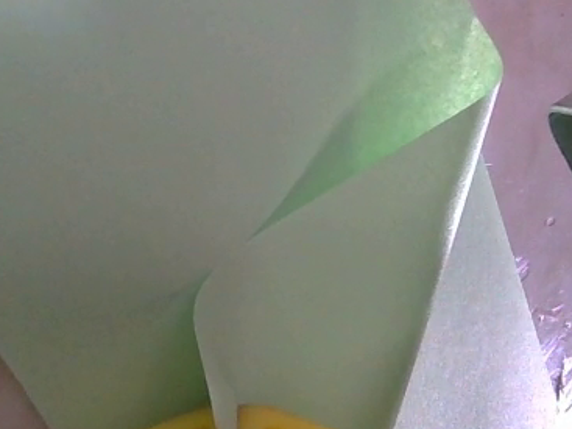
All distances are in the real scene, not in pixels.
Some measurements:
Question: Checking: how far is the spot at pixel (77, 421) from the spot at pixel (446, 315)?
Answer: Looks like 7.8 centimetres.

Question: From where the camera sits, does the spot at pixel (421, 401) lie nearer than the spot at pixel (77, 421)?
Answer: No.

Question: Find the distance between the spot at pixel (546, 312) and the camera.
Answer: It's 15.5 centimetres away.

